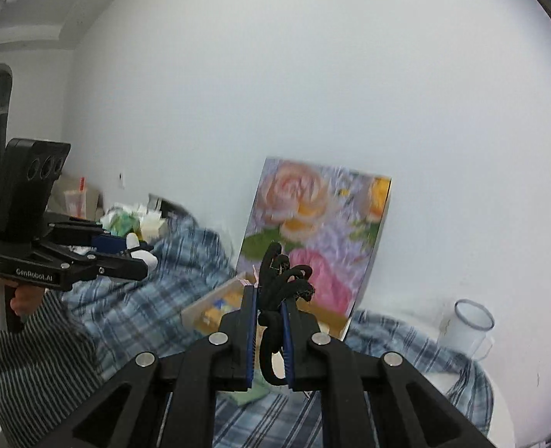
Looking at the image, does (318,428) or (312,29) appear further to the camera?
(312,29)

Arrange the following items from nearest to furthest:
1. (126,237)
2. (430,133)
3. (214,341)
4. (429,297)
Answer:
(214,341) < (126,237) < (430,133) < (429,297)

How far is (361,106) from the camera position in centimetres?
46.0

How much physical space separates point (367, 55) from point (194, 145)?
579mm

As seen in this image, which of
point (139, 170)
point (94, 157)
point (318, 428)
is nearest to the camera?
point (318, 428)

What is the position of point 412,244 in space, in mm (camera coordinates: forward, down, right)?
(464, 42, 305)

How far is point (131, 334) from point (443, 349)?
576 mm

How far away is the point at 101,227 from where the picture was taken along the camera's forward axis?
0.656 feet

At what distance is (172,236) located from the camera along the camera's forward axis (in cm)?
55.6

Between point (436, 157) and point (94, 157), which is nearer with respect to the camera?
point (436, 157)

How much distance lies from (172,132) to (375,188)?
70.2 cm

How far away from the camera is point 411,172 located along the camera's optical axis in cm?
43.8

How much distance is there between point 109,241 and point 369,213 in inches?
16.74

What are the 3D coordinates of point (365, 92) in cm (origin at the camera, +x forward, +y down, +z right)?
(44.6, -29.3, 20.4)

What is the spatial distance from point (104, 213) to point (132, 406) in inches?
61.28

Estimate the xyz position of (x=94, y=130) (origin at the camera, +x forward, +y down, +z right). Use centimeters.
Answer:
(115.5, -64.3, -119.7)

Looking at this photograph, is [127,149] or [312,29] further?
[127,149]

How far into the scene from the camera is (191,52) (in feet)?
2.136

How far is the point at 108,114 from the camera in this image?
1021 millimetres

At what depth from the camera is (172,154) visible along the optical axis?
0.777 metres

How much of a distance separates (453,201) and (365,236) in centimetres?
22.2

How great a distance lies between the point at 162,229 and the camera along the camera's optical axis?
0.599m

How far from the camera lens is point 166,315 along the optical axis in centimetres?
39.4
